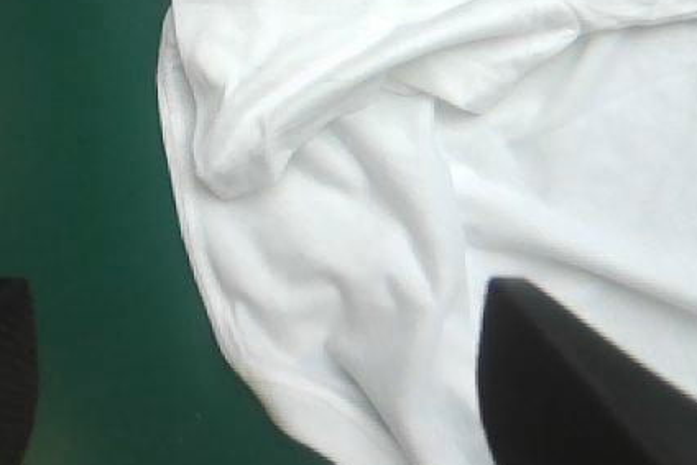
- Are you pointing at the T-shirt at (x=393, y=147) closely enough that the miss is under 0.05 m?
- no
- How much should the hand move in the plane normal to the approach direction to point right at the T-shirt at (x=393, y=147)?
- Move 0.064 m right and 0.070 m down.
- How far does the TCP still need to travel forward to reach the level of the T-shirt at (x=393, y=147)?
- Estimated 0.238 m.
